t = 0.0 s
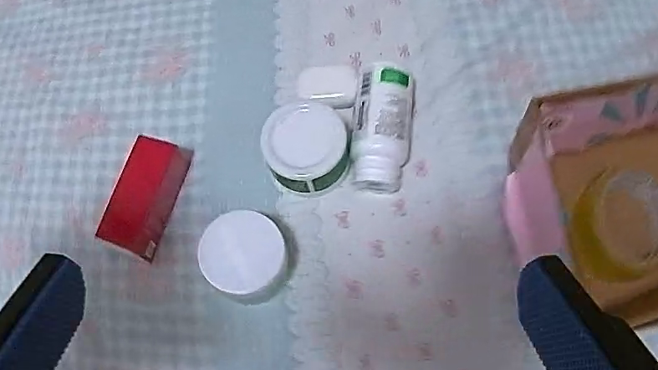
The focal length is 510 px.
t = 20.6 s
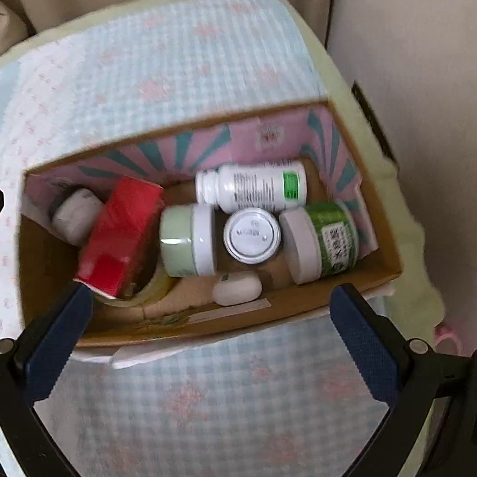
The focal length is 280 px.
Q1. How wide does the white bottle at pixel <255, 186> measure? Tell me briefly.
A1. 41 mm or so.

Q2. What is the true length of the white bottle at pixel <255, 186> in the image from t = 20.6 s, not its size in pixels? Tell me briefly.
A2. About 107 mm.

